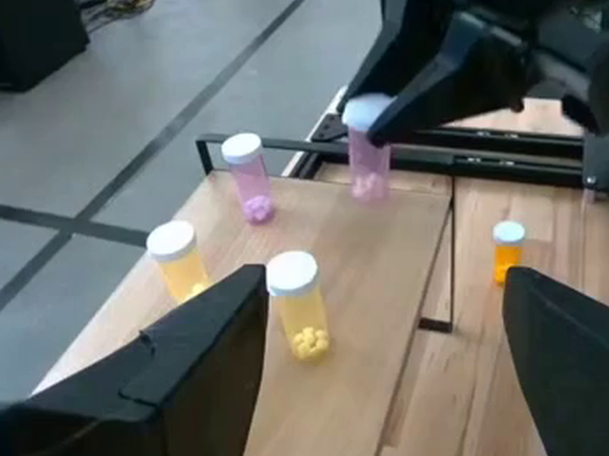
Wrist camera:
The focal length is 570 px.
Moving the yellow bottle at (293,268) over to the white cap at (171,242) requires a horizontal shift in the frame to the left.
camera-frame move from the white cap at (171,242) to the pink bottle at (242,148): 2.7 cm right, 5.6 cm up and 6.5 cm forward
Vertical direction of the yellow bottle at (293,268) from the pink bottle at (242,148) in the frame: down
